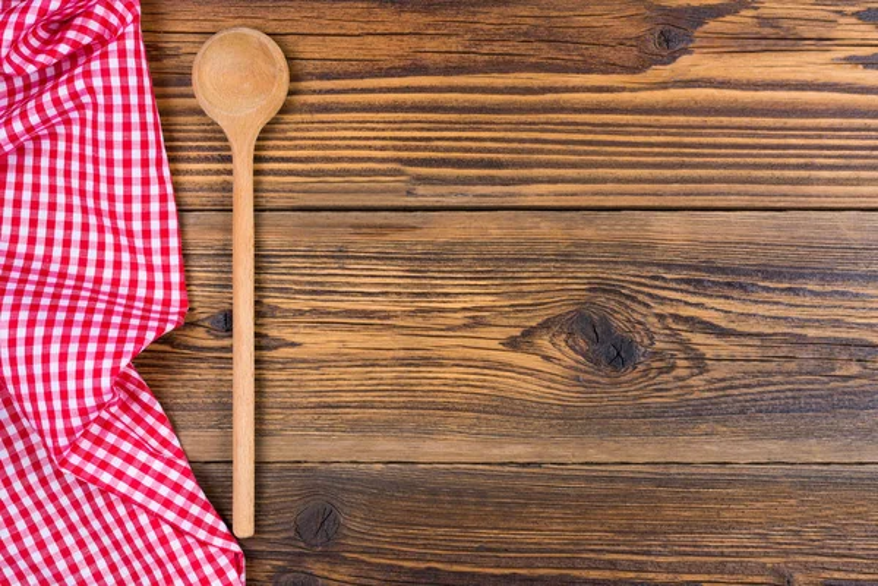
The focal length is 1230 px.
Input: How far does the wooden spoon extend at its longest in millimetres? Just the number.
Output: 300
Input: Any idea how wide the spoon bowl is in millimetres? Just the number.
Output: 58
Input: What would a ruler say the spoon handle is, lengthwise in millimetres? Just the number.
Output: 234
